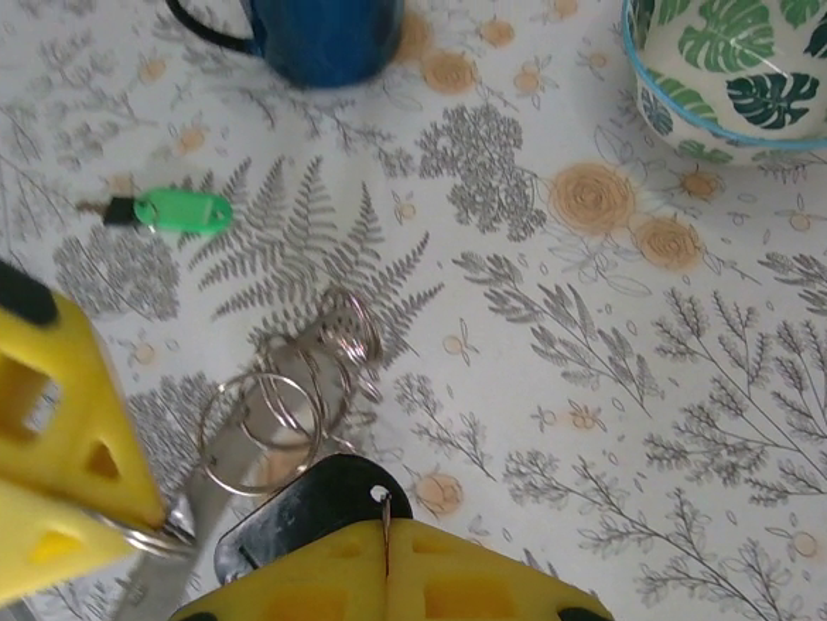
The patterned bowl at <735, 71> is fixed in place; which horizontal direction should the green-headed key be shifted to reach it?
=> right
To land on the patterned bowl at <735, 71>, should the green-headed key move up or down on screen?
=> up
